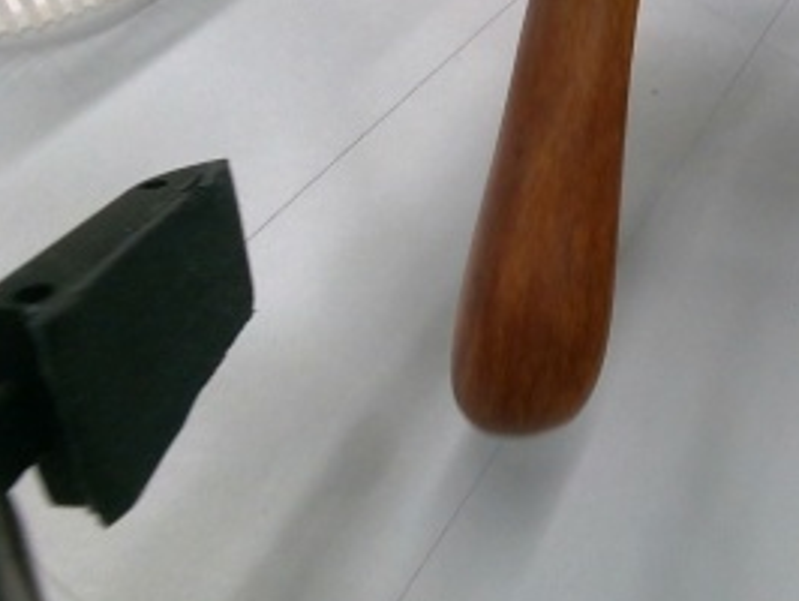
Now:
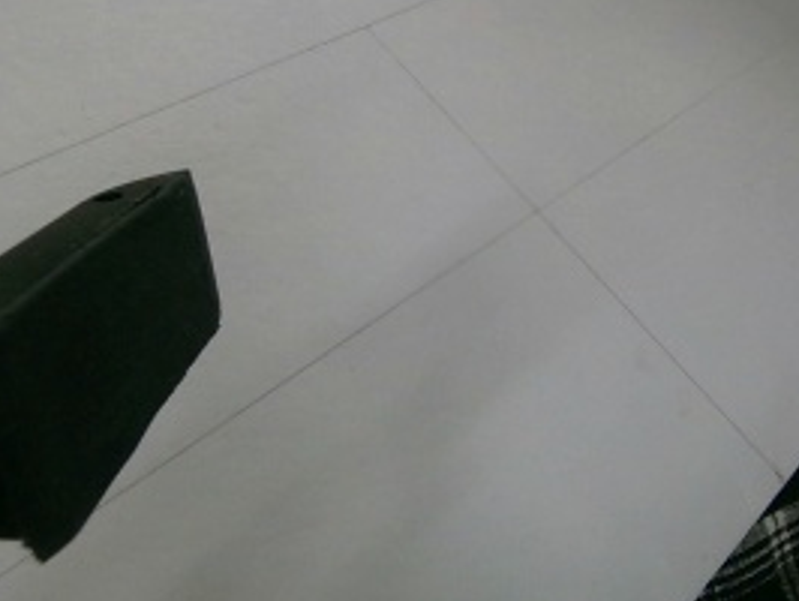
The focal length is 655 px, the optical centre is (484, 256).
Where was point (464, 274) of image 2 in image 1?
out of view
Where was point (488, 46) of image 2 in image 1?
[181, 451]
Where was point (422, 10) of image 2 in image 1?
hidden
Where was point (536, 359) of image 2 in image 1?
out of view
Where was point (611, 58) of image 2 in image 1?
[377, 394]
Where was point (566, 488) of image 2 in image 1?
out of view
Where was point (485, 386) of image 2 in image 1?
out of view
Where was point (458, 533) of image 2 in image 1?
out of view
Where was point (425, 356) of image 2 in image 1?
out of view
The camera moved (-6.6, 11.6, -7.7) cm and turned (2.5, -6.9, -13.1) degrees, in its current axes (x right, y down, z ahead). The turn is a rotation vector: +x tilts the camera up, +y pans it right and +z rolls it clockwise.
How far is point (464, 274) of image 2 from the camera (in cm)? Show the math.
Same point in image 1: out of view, so can't triangulate
Estimated depth ≈ 19.4 cm
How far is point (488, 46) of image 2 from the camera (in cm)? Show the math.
Same point in image 1: (181, 451)
Lens distortion: small
Without the rotation = (181, 451) rotated by (-2.5, 6.9, 13.1) degrees = (231, 409)
Parallax in y = 409 − 46 = 363 px
Pixels from centre = 409 − 256 = 153 px
Depth = (focal length × move down − pixels from centre × move ahead) ÷ parallax = (655 × 11.6 − 153 × (-7.7)) ÷ 363 = (7598 − (-1178.1)) ÷ 363 = 8776.1 ÷ 363 = 24.2 cm
